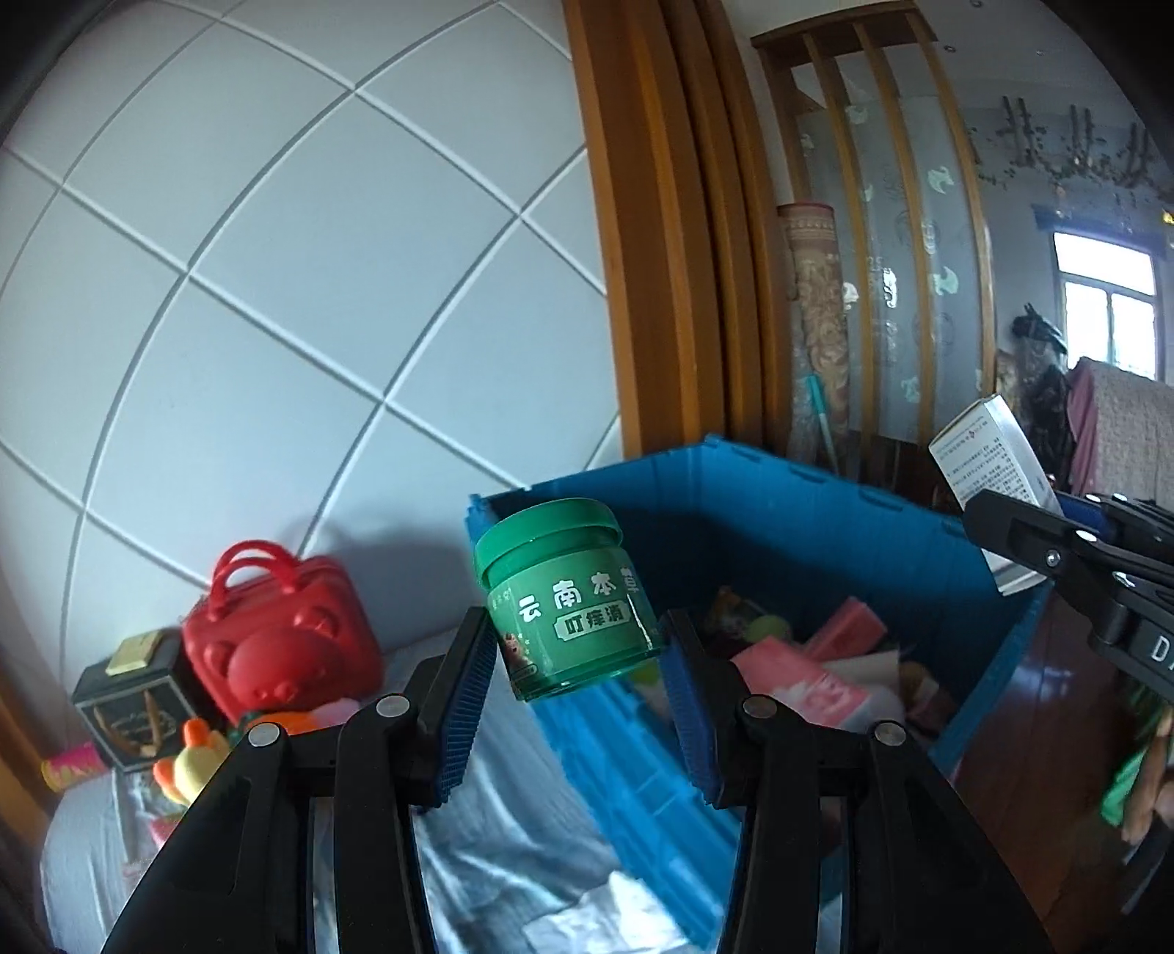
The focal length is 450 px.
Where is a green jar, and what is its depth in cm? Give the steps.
Location: (569, 604)
Edge pixels: (533, 506), (593, 681)
Size in the image = √((593 - 533)² + (681 - 506)²) = 185 px
True size ≈ 4.2 cm
Depth = focal length · true size / size in the image = 450 · 4.2 / 185 = 10.2 cm
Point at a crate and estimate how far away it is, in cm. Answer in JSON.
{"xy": [711, 514], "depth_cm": 72.3}
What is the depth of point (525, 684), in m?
0.094
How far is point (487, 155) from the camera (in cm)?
63.4
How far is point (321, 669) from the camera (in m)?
0.541
